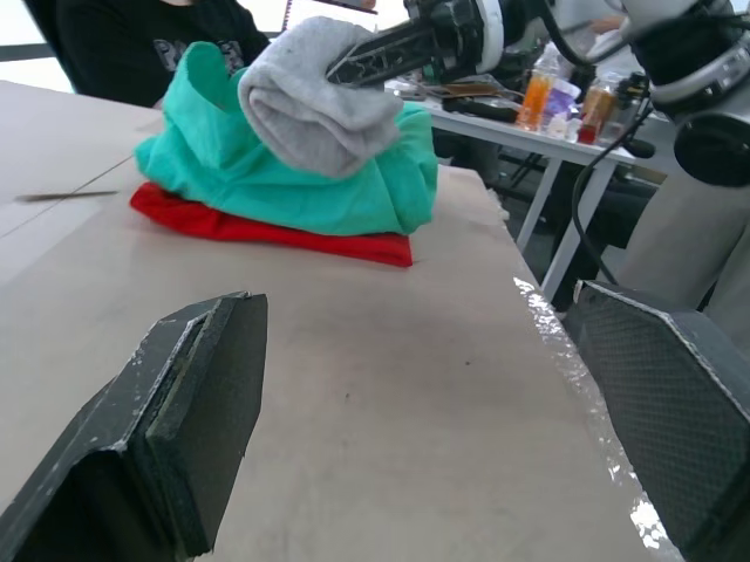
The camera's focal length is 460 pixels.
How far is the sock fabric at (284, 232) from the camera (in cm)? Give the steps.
Real span: about 21.3 cm
Endpoints: (130, 200), (411, 259)
Span in pixels = sqrt((411 - 130)^2 + (259 - 200)^2) = 287 px
Distance = focal length * real span / span in pixels = 460 * 21.3 / 287 = 34.1 cm
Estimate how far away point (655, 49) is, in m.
0.295
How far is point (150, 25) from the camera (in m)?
0.875
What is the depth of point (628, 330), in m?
0.080
